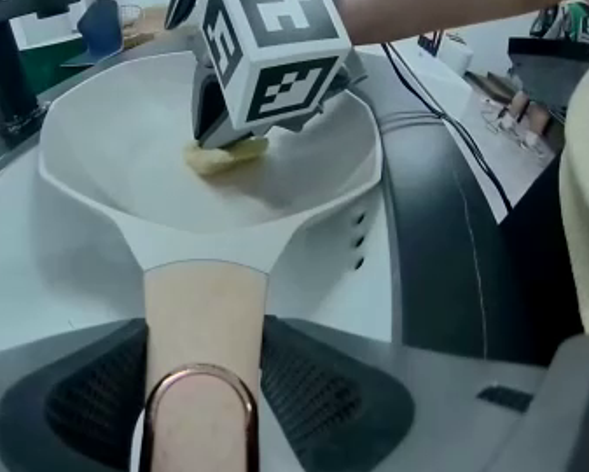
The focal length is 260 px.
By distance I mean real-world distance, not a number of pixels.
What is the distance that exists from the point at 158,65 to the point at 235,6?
237 mm

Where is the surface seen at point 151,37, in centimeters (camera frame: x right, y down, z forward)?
(-120.5, -184.2, 174.7)

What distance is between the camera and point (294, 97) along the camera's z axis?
0.517 feet

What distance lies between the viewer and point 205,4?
4.62 inches

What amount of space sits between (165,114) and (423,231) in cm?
30.1

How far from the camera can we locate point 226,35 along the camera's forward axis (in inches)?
4.47

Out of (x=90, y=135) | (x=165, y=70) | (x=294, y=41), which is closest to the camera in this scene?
(x=294, y=41)

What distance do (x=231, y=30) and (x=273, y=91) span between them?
0.141 ft

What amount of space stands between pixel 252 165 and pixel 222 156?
1.35 inches

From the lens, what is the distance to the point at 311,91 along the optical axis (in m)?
0.160

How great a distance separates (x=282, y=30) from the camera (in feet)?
0.362

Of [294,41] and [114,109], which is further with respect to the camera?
[114,109]

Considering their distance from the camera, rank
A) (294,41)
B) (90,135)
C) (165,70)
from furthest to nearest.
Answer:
1. (165,70)
2. (90,135)
3. (294,41)

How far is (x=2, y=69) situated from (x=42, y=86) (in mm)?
2321

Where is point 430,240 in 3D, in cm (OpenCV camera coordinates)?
(8.6, 0.4, 17.2)

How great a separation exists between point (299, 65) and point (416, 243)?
12.4 cm

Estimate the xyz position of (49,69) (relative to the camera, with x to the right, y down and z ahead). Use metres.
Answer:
(-1.891, -1.343, 1.228)

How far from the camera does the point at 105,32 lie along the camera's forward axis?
1.299 m

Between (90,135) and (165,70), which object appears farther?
(165,70)

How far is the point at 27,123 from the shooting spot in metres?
0.154

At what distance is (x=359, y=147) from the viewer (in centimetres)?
24.4

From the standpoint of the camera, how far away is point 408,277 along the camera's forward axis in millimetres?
151
